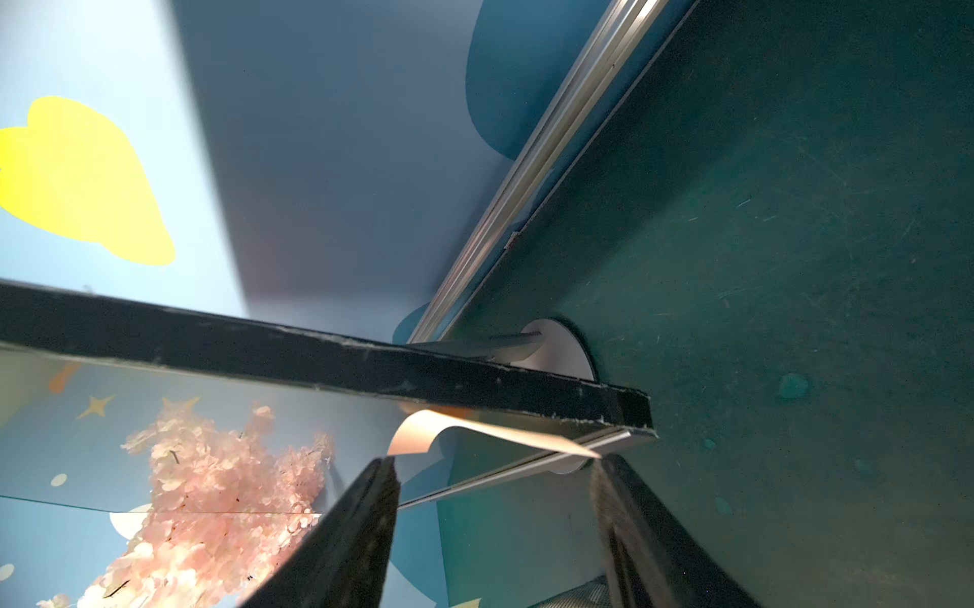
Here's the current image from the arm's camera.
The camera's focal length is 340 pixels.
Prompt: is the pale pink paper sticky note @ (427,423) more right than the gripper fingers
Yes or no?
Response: No.

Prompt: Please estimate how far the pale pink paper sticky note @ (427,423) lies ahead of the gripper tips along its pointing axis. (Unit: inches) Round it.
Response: Roughly 1 in.

